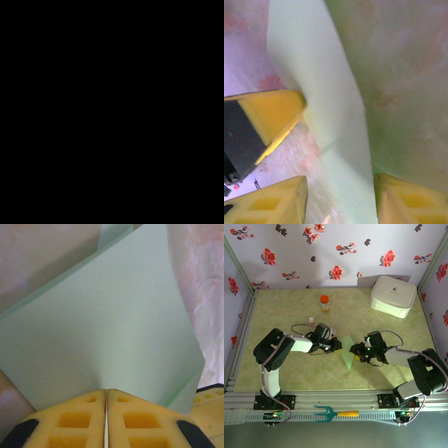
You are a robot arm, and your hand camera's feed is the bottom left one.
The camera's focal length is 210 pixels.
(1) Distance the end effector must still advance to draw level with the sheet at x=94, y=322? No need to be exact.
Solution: 7mm
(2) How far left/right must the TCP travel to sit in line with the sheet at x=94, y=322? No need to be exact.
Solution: left: 5mm
